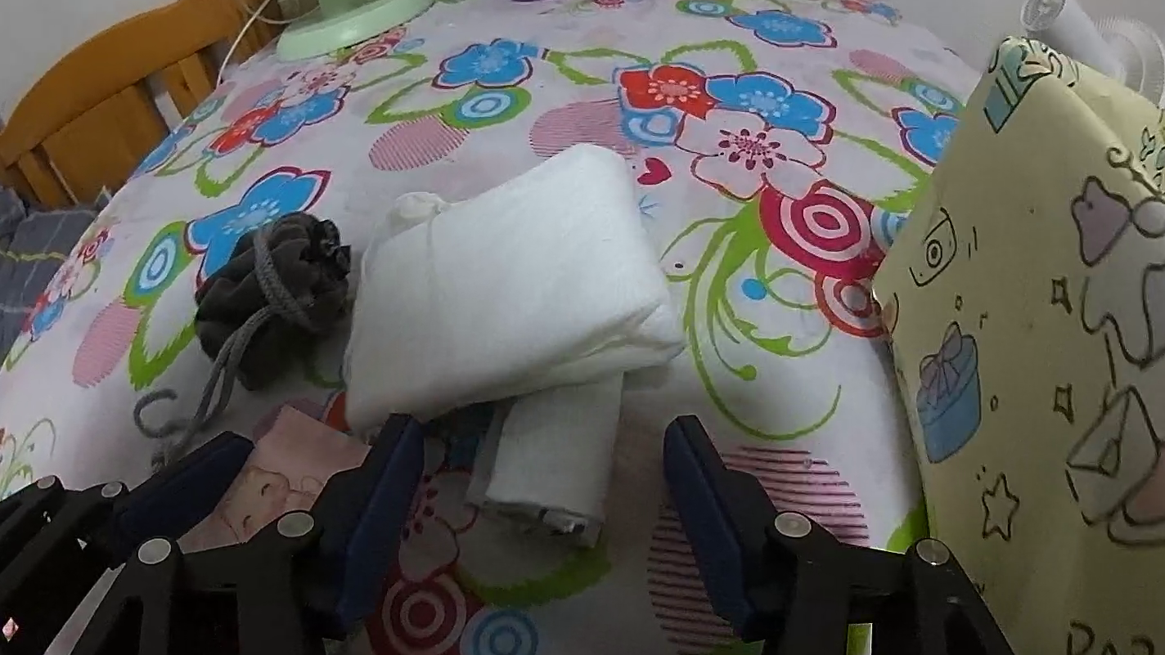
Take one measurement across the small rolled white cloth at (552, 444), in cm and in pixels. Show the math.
Physical size ≈ 2.7 cm
Endpoints: (499, 428), (611, 462)
Apparent size = √((611 - 499)² + (462 - 428)²) = 117 px
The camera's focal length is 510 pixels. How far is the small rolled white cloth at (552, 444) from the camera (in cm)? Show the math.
Depth = focal length · physical size / apparent size = 510 · 2.7 / 117 = 11.8 cm
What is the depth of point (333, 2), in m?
0.409
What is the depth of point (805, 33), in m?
0.296
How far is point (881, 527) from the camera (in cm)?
9.7
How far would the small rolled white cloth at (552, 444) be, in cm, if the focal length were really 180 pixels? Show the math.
Depth = focal length · physical size / apparent size = 180 · 2.7 / 117 = 4.2 cm
